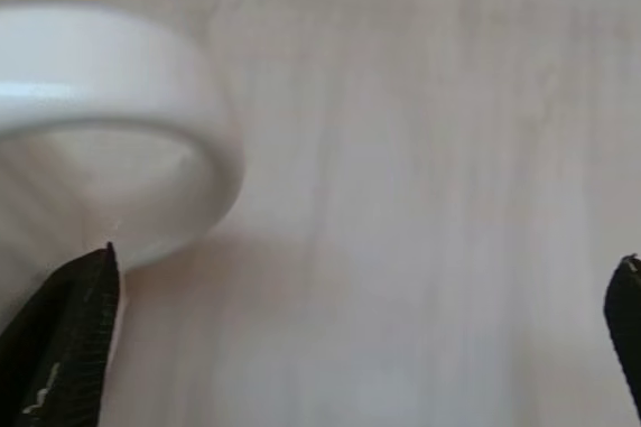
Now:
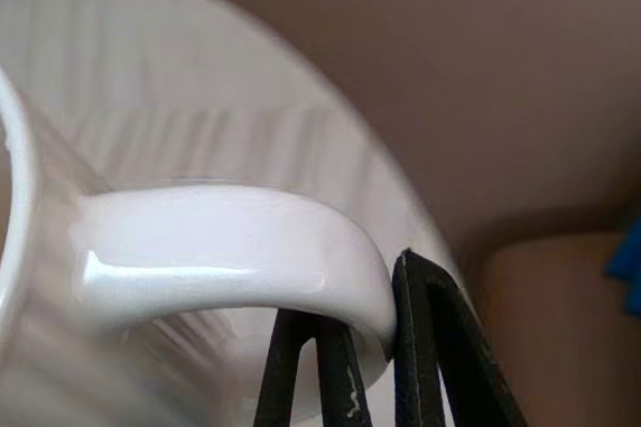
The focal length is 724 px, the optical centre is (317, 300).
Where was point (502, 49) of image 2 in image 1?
out of view
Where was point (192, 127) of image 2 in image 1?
out of view
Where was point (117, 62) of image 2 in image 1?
out of view
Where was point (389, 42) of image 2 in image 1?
out of view
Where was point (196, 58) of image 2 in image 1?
out of view
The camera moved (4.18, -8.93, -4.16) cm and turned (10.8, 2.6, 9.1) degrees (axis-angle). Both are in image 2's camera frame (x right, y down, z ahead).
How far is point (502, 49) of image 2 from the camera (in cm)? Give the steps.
Match in image 1: out of view, so can't triangulate
Estimated depth ≈ 45.2 cm
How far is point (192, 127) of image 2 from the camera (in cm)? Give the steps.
Match in image 1: out of view, so can't triangulate
Estimated depth ≈ 28.7 cm
